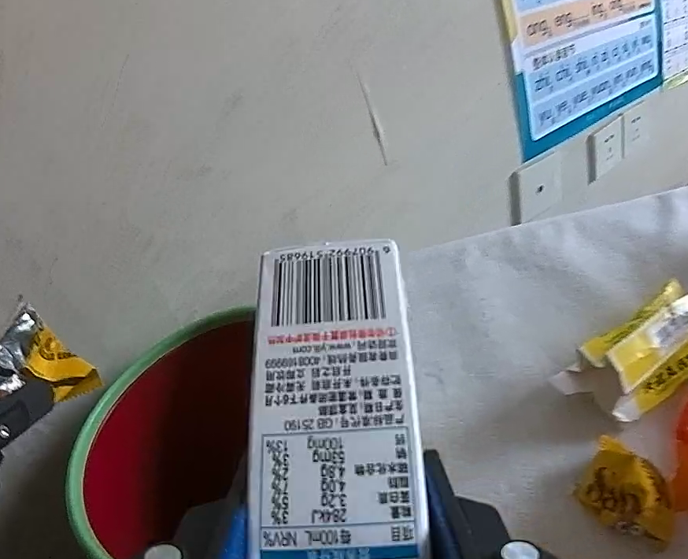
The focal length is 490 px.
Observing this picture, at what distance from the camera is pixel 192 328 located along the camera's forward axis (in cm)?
40.8

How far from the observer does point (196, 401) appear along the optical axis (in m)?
0.44

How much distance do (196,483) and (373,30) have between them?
479mm

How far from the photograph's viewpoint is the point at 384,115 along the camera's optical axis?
1.510 feet

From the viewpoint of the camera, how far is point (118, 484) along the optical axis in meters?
0.36

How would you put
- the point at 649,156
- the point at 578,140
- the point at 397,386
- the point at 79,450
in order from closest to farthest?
the point at 397,386, the point at 79,450, the point at 578,140, the point at 649,156

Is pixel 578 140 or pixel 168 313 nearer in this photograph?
pixel 168 313

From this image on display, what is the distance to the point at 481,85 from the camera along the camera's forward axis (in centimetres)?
49.7

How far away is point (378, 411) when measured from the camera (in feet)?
0.33

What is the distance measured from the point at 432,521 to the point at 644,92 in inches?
32.57

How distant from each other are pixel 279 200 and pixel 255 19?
0.17m

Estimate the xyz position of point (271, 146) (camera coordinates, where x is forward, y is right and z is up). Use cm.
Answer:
(41.9, -6.3, 12.0)

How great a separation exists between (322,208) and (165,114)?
18.2cm

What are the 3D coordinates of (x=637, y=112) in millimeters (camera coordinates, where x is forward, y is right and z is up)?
(663, 480, 293)

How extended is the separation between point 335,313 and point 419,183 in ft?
1.42

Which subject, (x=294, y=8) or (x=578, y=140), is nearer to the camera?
(x=294, y=8)

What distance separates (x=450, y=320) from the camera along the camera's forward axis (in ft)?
1.19

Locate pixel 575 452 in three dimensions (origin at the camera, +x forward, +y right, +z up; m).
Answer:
(0.257, 0.142, -0.101)

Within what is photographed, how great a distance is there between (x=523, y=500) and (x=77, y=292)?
388 millimetres

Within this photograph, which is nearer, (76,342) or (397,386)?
(397,386)

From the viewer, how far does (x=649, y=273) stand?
335mm

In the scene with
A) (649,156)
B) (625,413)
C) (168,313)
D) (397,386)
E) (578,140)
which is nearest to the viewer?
(397,386)

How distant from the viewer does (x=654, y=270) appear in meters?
0.34
